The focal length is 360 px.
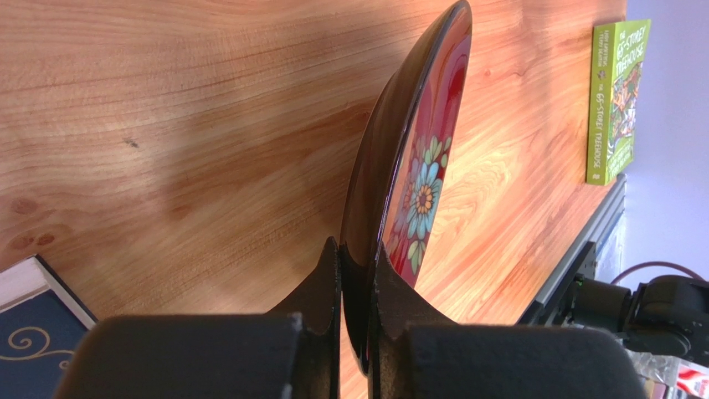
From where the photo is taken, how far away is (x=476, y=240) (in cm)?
29.6

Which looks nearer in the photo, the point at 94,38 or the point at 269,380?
the point at 269,380

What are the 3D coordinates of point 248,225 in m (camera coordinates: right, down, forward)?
(-0.048, 0.010, 0.154)

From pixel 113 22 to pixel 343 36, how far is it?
3.80 inches

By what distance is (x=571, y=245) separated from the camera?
483mm

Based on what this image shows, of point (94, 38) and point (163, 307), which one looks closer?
point (94, 38)

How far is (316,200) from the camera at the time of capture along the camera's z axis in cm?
17.7

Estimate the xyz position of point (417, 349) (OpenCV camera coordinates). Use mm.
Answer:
(6, 15, 38)

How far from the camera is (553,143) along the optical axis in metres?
0.385

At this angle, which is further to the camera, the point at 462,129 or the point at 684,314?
the point at 684,314

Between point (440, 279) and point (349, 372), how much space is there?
9.6 centimetres

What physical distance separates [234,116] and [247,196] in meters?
0.033

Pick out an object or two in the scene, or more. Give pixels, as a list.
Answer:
- dark red floral plate [416, 165]

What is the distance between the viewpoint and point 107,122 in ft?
0.376

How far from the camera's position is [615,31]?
0.411 metres

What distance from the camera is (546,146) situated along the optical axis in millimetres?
373

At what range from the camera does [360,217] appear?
0.390 feet

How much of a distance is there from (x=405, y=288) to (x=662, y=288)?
0.457 meters
